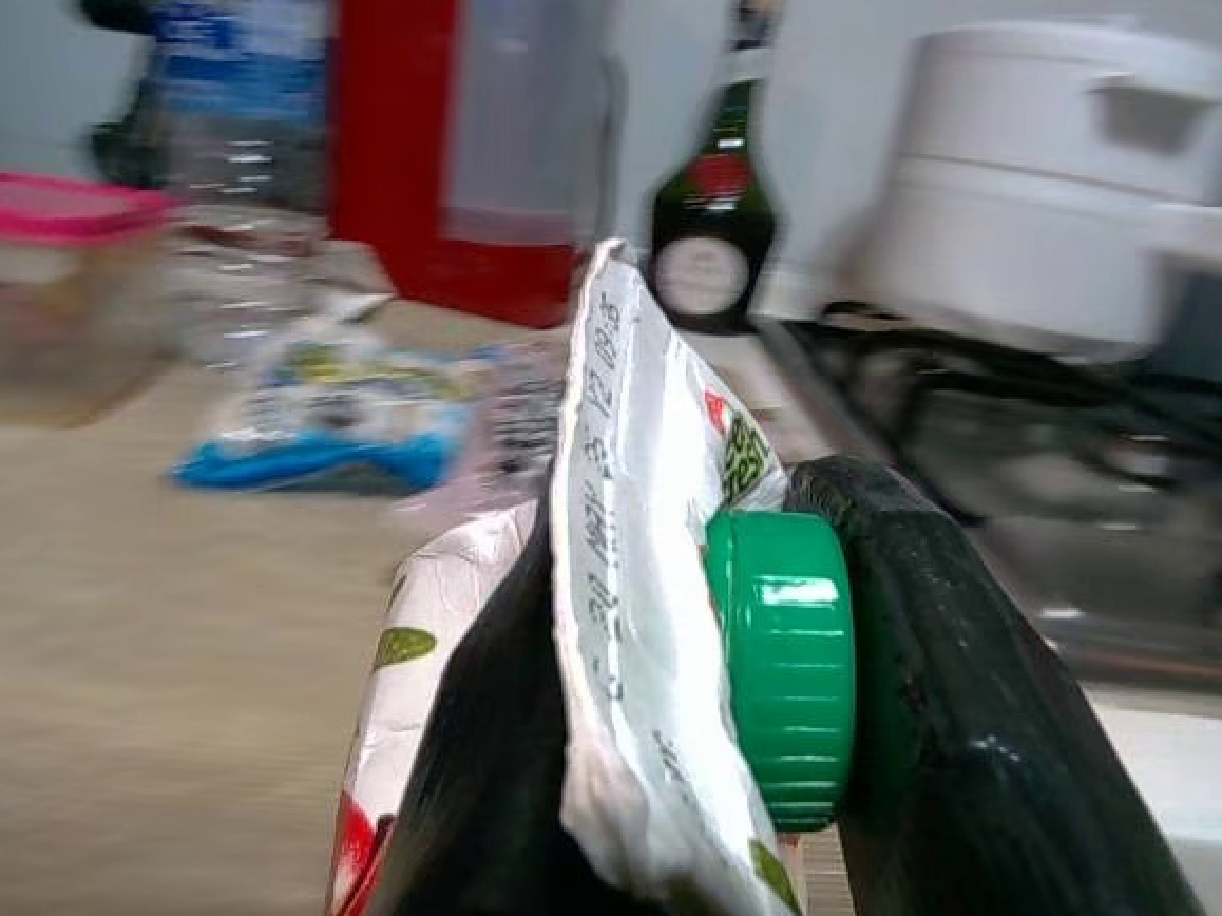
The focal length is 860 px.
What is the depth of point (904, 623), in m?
0.063
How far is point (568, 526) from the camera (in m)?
0.063
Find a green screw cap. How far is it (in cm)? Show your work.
Pixel: (784, 670)
Edges: (766, 511), (825, 829)
Span in pixels = sqrt((825 - 766)^2 + (829 - 511)^2) = 323 px
Physical span ≈ 2.6 cm
Distance = focal length * physical span / span in pixels = 860 * 2.6 / 323 = 6.9 cm
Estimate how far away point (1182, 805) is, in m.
0.189
